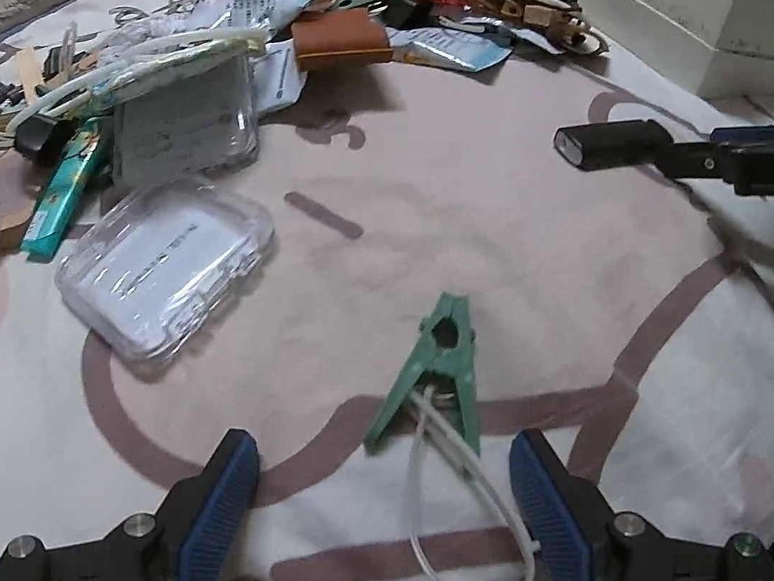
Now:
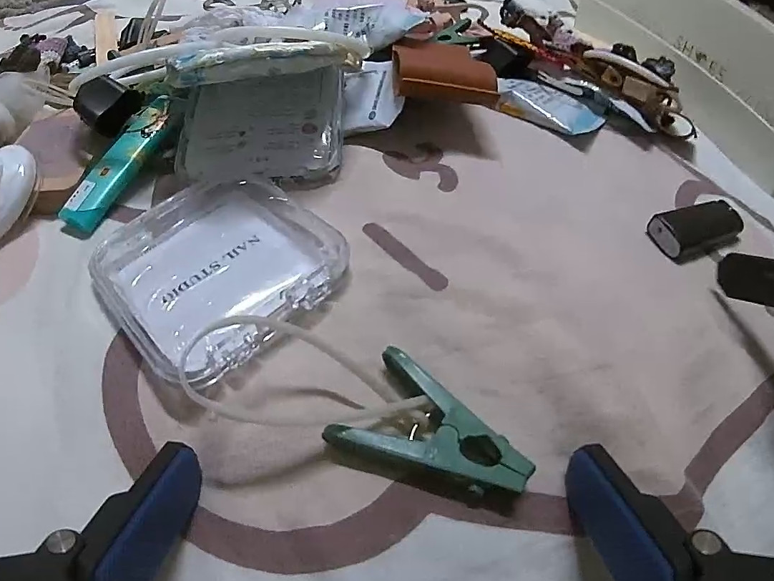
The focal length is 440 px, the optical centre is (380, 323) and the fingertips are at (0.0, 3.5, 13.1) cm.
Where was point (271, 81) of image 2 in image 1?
[183, 84]
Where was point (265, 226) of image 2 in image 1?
[199, 213]
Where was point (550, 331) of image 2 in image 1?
[460, 255]
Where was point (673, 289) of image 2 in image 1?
[582, 197]
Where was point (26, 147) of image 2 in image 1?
out of view
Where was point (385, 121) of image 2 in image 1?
[292, 97]
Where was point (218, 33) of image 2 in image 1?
[129, 51]
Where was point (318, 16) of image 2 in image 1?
[221, 9]
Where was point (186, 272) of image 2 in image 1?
[137, 267]
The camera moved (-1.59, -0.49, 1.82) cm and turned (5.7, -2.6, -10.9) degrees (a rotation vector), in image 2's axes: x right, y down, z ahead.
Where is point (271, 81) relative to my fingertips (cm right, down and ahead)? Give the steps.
In image 1: (183, 84)
Lens distortion: too large to triangulate
Estimated depth ≈ 16.9 cm
Right of the camera ≈ -4.8 cm
Down from the camera ≈ -10.7 cm
Offset = (right, down, depth) - fingertips = (-4.8, -10.7, 16.9) - (0.0, 3.5, 13.1) = (-4.8, -14.2, 3.8) cm
Would the fingertips close on that exact spot? no
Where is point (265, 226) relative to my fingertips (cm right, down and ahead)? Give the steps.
In image 1: (199, 213)
Lens distortion: too large to triangulate
Estimated depth ≈ 14.7 cm
Right of the camera ≈ -4.0 cm
Down from the camera ≈ -3.4 cm
Offset = (right, down, depth) - fingertips = (-4.0, -3.4, 14.7) - (0.0, 3.5, 13.1) = (-4.0, -6.9, 1.6) cm
Would the fingertips close on that exact spot? no
